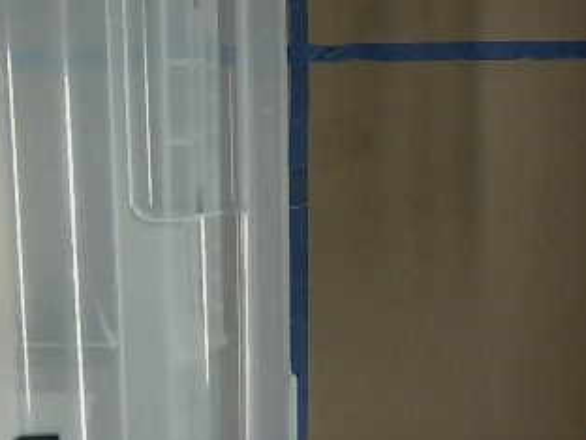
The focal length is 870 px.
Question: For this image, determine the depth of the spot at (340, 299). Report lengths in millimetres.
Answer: Looks like 501mm.

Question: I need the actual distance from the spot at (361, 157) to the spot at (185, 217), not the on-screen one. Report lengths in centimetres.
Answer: About 12.3cm.

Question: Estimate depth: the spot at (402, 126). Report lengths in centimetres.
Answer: It's roughly 47.9cm from the lens.

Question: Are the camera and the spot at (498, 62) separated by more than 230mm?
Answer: yes

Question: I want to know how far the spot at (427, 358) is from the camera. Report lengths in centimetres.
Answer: Maybe 51.2cm.

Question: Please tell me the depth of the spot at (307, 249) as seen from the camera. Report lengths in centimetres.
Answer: Somewhere near 49.3cm.

